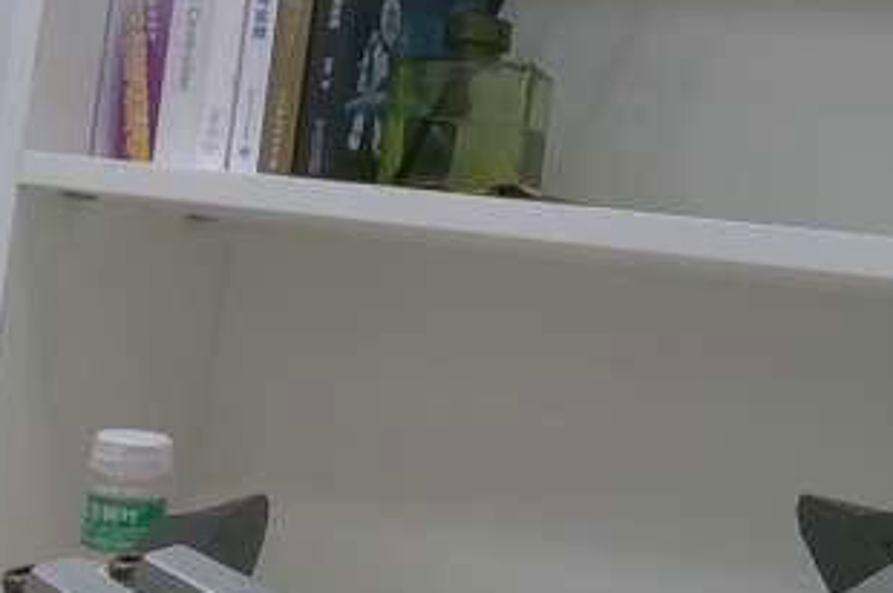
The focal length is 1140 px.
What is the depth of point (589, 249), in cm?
54.6
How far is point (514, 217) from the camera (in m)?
0.538
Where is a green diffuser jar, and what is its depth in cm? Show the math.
Pixel: (468, 113)
Edge pixels: (394, 92), (548, 112)
Size in pixels = sqrt((548 - 394)**2 + (112 - 92)**2) = 155 px
Actual size ~ 9.4 cm
Distance = focal length * actual size / size in pixels = 1140 * 9.4 / 155 = 69.1 cm
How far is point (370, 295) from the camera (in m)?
0.811
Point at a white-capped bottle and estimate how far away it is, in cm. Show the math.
Pixel: (131, 459)
Edge pixels: (86, 486), (169, 496)
Size in pixels = sqrt((169 - 86)**2 + (496 - 486)**2) = 84 px
Actual size ~ 4.2 cm
Distance = focal length * actual size / size in pixels = 1140 * 4.2 / 84 = 57.0 cm
